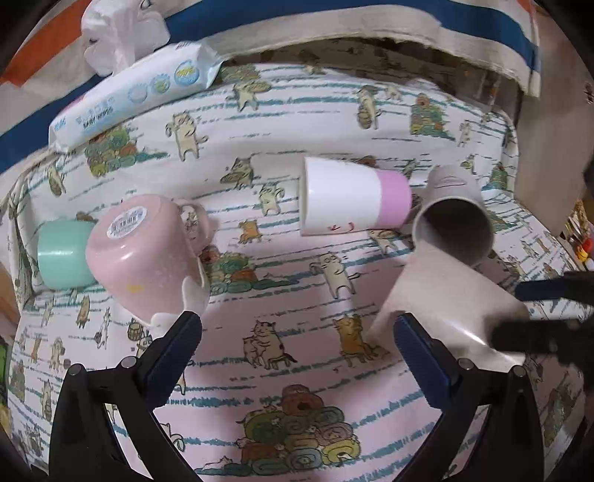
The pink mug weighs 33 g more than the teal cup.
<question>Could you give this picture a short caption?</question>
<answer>A gripper reaches toward several cups lying on a cloth printed with cartoon cats.</answer>
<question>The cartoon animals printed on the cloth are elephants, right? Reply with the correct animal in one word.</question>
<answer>Cats</answer>
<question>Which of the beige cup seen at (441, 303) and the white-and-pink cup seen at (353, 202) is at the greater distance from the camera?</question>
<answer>The white-and-pink cup.</answer>
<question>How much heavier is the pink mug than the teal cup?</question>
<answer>The pink mug is 33 g heavier than the teal cup.</answer>
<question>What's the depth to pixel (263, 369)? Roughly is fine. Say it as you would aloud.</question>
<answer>Fifteen centimetres.</answer>
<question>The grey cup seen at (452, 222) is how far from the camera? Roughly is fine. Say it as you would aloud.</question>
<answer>Twenty-four centimetres.</answer>
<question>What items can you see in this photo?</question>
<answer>Cups, a pink mug, a wipes packet, patterned fabric, gripper fingers</answer>
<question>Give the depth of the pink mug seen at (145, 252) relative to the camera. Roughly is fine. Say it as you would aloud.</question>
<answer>Twelve centimetres.</answer>
